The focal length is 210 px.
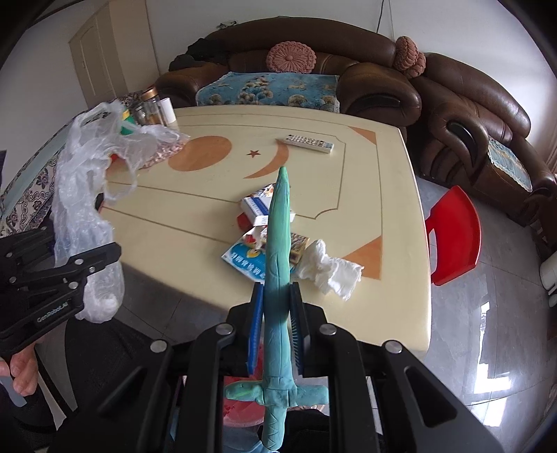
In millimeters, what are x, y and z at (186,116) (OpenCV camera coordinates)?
(-406, -535, 801)

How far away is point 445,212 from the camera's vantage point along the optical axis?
501 millimetres

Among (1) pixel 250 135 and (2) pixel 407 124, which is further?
(2) pixel 407 124

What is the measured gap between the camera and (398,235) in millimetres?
396

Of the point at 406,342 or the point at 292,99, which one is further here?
the point at 292,99

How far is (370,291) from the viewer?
33.4 centimetres

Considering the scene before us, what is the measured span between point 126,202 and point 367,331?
2.135ft

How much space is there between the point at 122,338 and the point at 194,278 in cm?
23.9

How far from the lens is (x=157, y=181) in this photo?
0.534 m

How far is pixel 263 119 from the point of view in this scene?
2.326 feet

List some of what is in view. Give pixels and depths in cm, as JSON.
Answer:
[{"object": "cream table", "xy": [195, 216], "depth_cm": 44.8}, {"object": "green toy sword", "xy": [279, 251], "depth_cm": 12.0}, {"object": "pink bin", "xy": [240, 408], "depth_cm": 44.8}, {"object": "crumpled white tissue", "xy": [327, 268], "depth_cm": 31.5}, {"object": "remote", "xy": [306, 143], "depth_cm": 56.4}, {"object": "red chair", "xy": [453, 237], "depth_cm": 44.6}]

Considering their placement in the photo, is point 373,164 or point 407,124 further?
point 407,124

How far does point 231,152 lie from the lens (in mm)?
583

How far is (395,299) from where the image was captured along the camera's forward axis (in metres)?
0.321

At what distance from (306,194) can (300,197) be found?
0.053 ft

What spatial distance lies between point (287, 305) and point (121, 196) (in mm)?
635

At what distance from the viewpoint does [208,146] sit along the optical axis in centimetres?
61.5

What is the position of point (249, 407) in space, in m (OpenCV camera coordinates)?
(-0.074, 0.487, 0.456)
